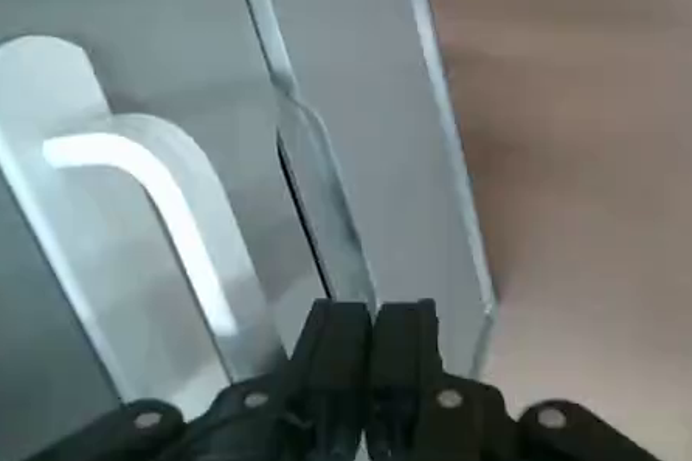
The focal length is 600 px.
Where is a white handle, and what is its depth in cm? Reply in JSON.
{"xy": [51, 129], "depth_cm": 12.8}
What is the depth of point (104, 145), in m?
0.12
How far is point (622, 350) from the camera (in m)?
0.42
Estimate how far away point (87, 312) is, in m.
0.13
